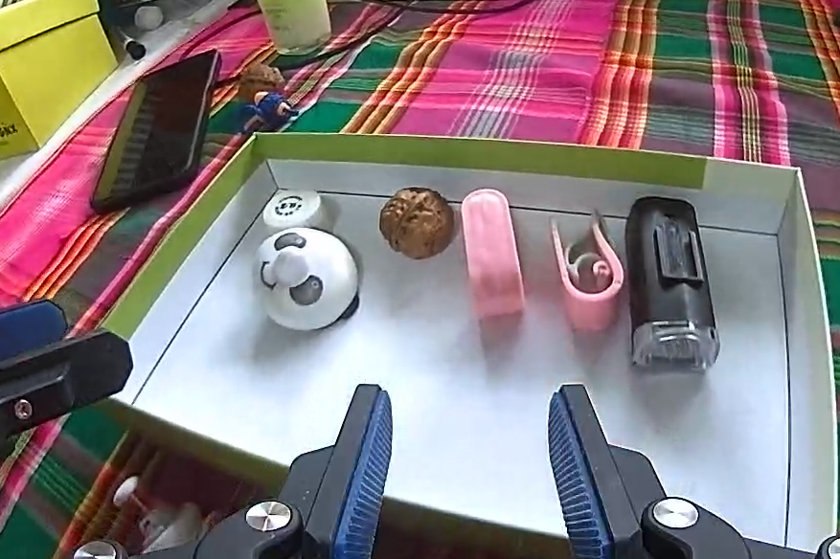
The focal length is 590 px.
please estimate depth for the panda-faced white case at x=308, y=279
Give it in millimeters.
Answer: 215 mm
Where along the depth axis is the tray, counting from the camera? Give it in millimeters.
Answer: 172 mm
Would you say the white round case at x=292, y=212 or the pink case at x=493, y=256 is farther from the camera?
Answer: the white round case
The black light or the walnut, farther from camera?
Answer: the walnut
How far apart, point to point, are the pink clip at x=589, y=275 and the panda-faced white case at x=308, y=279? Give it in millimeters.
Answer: 103 mm
